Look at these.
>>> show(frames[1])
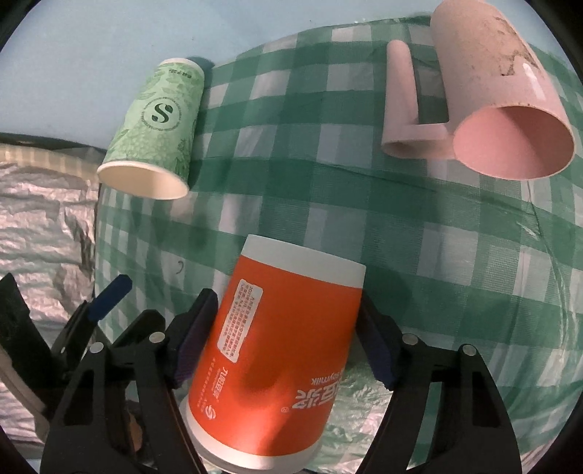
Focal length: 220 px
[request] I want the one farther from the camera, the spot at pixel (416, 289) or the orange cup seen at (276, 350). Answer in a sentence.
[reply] Of the spot at pixel (416, 289) and the orange cup seen at (276, 350), the one with the larger depth is the spot at pixel (416, 289).
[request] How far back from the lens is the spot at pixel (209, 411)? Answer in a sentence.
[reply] The distance from the camera to the spot at pixel (209, 411) is 0.073 metres.
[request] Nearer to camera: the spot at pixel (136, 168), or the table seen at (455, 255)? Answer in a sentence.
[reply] Between the spot at pixel (136, 168) and the table seen at (455, 255), the lens is nearest to the table seen at (455, 255).
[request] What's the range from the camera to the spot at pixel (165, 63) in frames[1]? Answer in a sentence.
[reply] Measured from the camera, the spot at pixel (165, 63) in frames[1] is 0.150 metres away.
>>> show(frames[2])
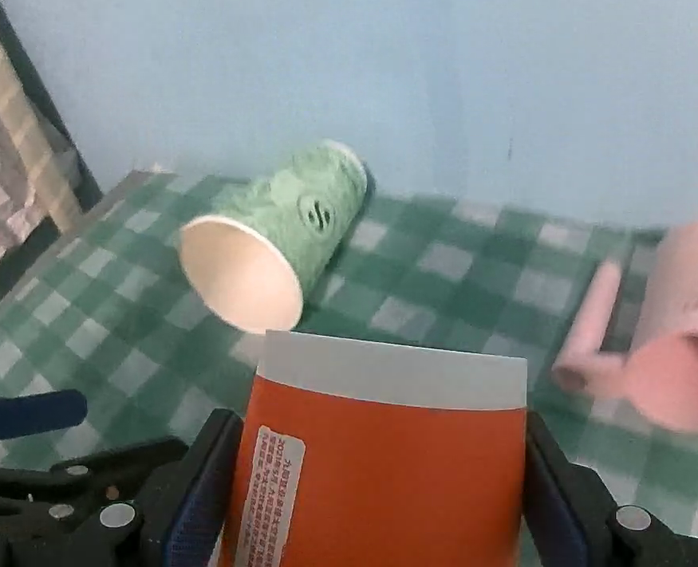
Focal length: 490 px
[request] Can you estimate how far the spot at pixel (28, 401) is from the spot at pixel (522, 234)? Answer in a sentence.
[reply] The spot at pixel (522, 234) and the spot at pixel (28, 401) are 0.323 metres apart.
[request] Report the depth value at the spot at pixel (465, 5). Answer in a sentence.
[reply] The spot at pixel (465, 5) is at a depth of 0.265 metres.
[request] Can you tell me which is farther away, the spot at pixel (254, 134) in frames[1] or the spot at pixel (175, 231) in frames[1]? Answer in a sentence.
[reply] Between the spot at pixel (254, 134) in frames[1] and the spot at pixel (175, 231) in frames[1], the more distant from the lens is the spot at pixel (175, 231) in frames[1].
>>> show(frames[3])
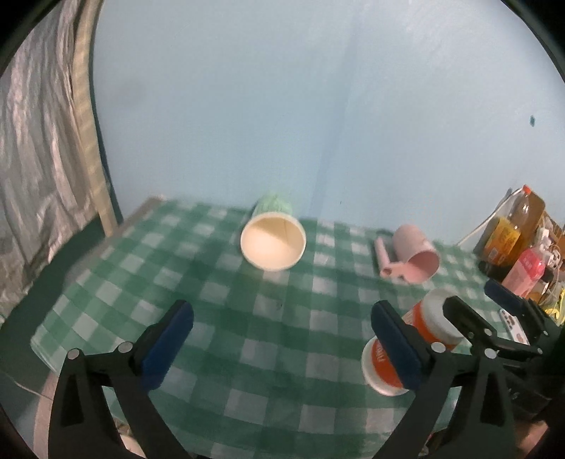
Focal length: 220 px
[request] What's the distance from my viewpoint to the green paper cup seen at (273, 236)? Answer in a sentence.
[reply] The green paper cup seen at (273, 236) has a depth from the camera of 0.354 metres.
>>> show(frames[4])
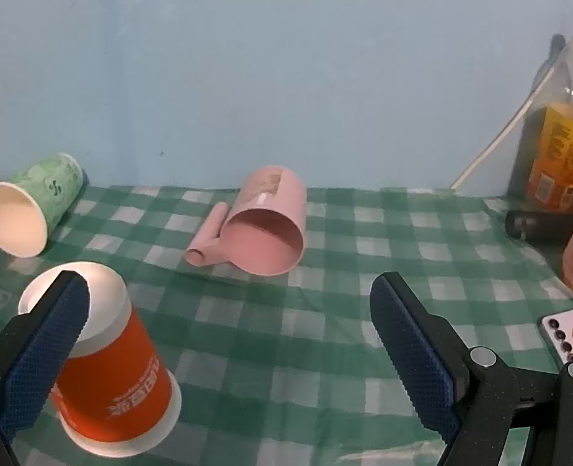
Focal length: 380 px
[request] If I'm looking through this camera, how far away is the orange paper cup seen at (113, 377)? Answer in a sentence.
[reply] The camera depth at the orange paper cup seen at (113, 377) is 0.171 metres.
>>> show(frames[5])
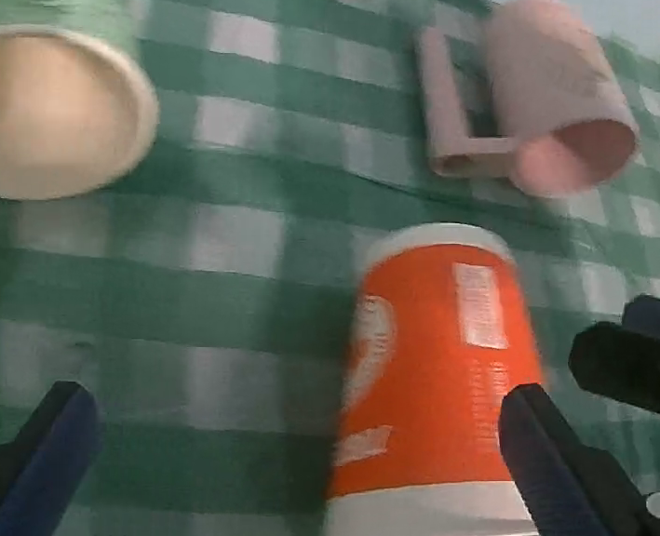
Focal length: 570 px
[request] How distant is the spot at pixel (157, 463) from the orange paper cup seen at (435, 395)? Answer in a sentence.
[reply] Measured point to point, the orange paper cup seen at (435, 395) and the spot at pixel (157, 463) are 0.099 metres apart.
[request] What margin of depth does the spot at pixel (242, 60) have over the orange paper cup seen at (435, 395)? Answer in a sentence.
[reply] The spot at pixel (242, 60) sits deeper in the scene than the orange paper cup seen at (435, 395), by 0.097 metres.
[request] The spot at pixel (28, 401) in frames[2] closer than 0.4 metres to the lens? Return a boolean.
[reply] true
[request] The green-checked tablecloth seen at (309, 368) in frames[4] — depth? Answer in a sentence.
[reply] The distance from the camera to the green-checked tablecloth seen at (309, 368) in frames[4] comes out to 0.275 metres.
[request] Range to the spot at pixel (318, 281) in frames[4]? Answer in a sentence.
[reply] The camera sees the spot at pixel (318, 281) in frames[4] at a depth of 0.354 metres.
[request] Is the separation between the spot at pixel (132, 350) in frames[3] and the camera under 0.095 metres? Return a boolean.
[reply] true
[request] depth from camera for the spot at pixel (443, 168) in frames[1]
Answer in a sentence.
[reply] The image puts the spot at pixel (443, 168) in frames[1] at a depth of 0.102 metres.
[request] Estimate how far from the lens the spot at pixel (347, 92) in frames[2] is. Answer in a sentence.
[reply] Relative to the camera, the spot at pixel (347, 92) in frames[2] sits at a depth of 0.350 metres.
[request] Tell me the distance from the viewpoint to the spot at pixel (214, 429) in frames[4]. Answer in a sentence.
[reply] The depth of the spot at pixel (214, 429) in frames[4] is 0.227 metres.
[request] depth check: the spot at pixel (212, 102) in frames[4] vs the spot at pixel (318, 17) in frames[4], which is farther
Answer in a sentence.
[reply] Depth comparison of the spot at pixel (212, 102) in frames[4] and the spot at pixel (318, 17) in frames[4]: the farther is the spot at pixel (212, 102) in frames[4].
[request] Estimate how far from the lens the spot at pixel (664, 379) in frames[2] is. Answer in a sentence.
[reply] The spot at pixel (664, 379) in frames[2] sits 0.221 metres from the camera.
